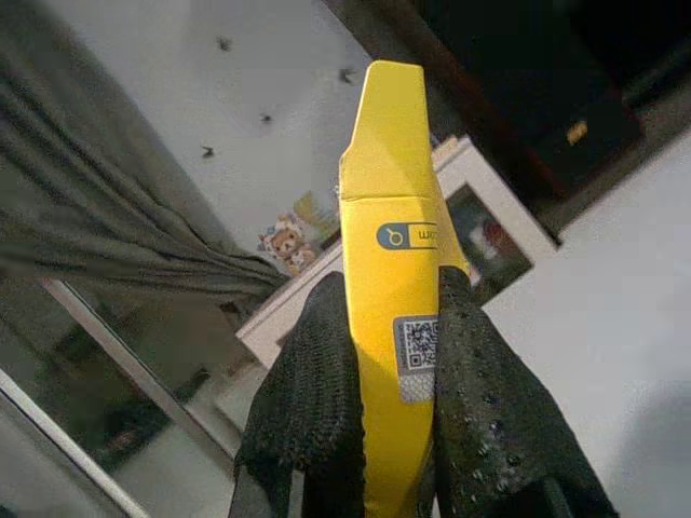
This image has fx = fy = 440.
Which one is more in the foreground, point (604, 354) or the flattened yellow box seen at (393, 248)? Tell me briefly.
The flattened yellow box seen at (393, 248).
Range to point (403, 330)? Tell me briefly.
Approximately 0.07 m.
I want to know how far point (363, 203) is from the camera. Tell me briefly.
Roughly 0.09 m.
What's the distance from my viewpoint to point (79, 162)? Tell me briefly.
The depth is 1.28 m.
In the actual world, point (604, 354) is how far from point (363, 203)? Tell me briefly.
Close to 0.38 m.
What's the distance to point (416, 85) from the camera position? Tell me briefly.
Close to 0.10 m.
What depth does the camera see point (347, 345) at? Tell me briefly.
Point (347, 345) sits about 0.07 m away.
